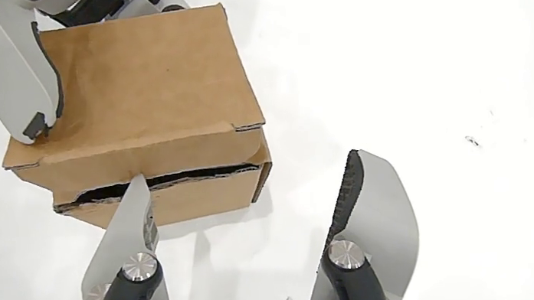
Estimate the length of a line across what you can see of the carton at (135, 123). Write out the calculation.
True size ≈ 8.0 cm
Endpoints: (8, 143), (257, 104)
Size in the image = √((257 - 8)² + (143 - 104)²) = 252 px
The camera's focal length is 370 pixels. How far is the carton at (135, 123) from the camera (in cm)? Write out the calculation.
Depth = focal length × true size / size in the image = 370 × 8.0 / 252 = 11.7 cm
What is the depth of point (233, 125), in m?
0.12
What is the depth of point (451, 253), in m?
0.23
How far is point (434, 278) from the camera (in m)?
0.23
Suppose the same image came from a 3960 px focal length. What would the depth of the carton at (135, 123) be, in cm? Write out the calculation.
Depth = focal length × true size / size in the image = 3960 × 8.0 / 252 = 125.7 cm
